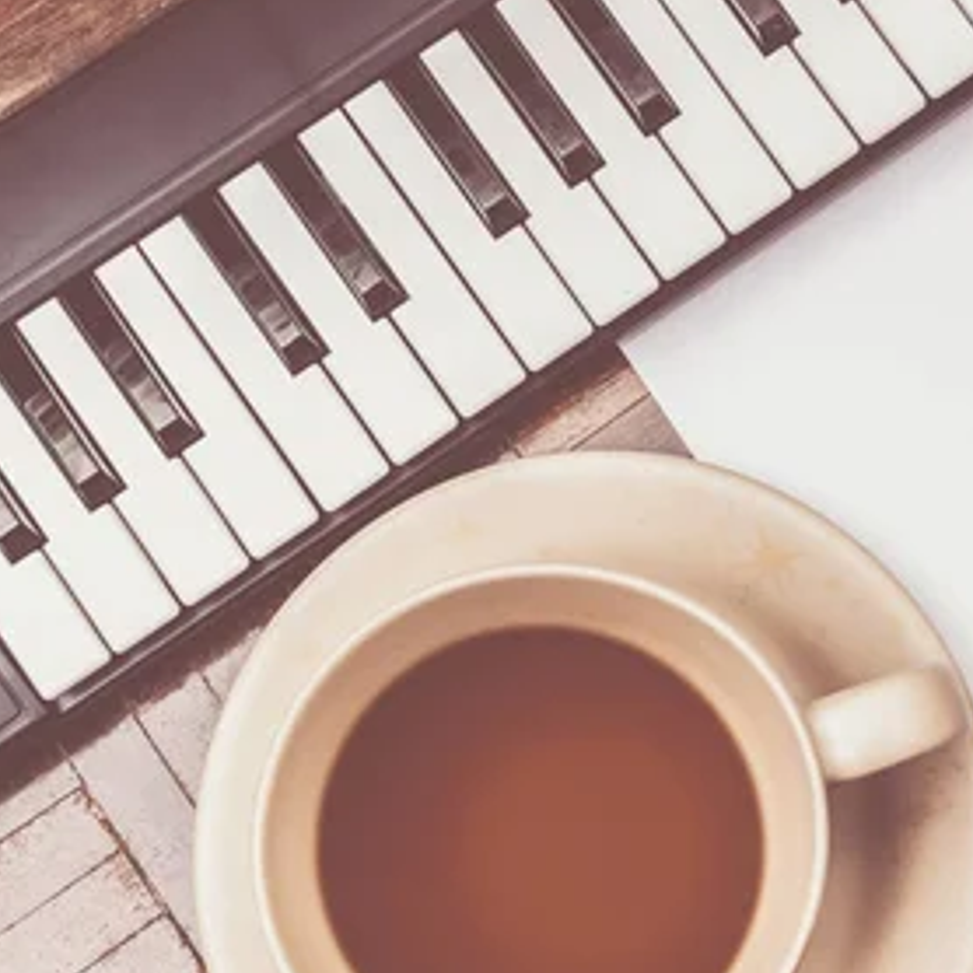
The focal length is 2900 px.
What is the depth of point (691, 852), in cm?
66.5
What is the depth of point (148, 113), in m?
0.712
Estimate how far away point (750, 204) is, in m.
0.720
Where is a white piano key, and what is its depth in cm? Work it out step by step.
Position in the image: (215, 414)
Edge pixels: (117, 257), (285, 544)
Size in pixels = √((285 − 117)² + (544 − 257)²) = 333 px
Real size ≈ 8.1 cm
Distance from the camera = focal length × real size ÷ size in pixels = 2900 × 8.1 ÷ 333 = 70.5 cm
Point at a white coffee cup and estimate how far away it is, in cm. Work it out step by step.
Position in the image: (761, 740)
Edge pixels: (278, 950), (950, 684)
Size in pixels = √((950 − 278)² + (950 − 684)²) = 723 px
Real size ≈ 15.9 cm
Distance from the camera = focal length × real size ÷ size in pixels = 2900 × 15.9 ÷ 723 = 63.8 cm
